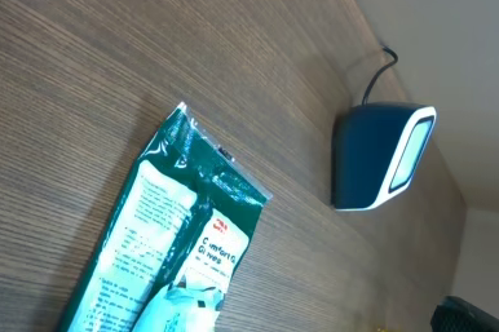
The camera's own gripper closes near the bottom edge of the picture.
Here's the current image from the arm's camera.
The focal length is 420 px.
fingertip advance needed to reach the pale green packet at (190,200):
186 millimeters
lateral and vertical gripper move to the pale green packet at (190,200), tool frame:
left: 16 millimeters, down: 73 millimeters
